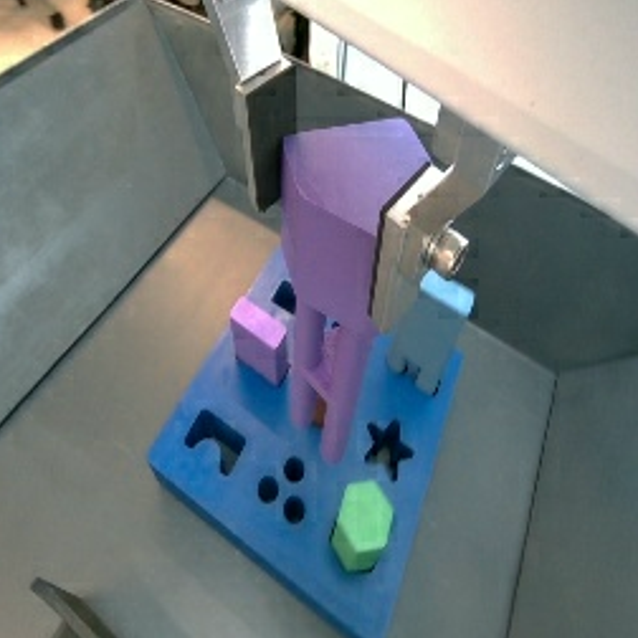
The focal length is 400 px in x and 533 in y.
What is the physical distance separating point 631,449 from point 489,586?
0.158 meters

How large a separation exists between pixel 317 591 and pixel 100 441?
25.3 centimetres

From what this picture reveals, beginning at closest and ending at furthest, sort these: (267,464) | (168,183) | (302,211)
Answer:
1. (302,211)
2. (267,464)
3. (168,183)

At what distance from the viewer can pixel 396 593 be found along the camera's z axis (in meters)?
0.311

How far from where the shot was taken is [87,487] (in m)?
0.380

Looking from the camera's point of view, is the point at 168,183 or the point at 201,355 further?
the point at 168,183

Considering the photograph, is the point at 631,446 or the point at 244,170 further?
the point at 244,170

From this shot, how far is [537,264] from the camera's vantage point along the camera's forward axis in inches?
16.95

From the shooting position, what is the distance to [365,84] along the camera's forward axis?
0.527 meters

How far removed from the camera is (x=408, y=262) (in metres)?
0.117

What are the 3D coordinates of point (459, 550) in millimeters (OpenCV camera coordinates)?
(133, 165, 376)

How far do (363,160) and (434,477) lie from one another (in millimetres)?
322

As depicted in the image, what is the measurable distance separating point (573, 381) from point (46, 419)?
0.578 m

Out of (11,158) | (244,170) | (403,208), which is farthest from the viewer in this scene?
(244,170)

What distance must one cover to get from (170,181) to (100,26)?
0.163m

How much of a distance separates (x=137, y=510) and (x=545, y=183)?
0.467m

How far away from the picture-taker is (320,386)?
0.217 metres

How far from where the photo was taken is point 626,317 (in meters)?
0.405

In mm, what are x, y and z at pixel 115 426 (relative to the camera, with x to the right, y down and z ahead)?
(-216, 85, 410)

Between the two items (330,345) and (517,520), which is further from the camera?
(517,520)

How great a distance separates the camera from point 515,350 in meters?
0.484

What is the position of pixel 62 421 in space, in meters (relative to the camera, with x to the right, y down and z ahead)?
(-0.273, 0.082, 0.409)

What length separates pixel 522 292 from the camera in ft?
1.482
